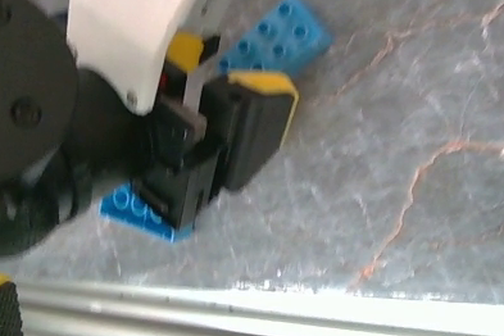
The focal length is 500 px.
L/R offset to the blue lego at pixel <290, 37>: 0.013 m right
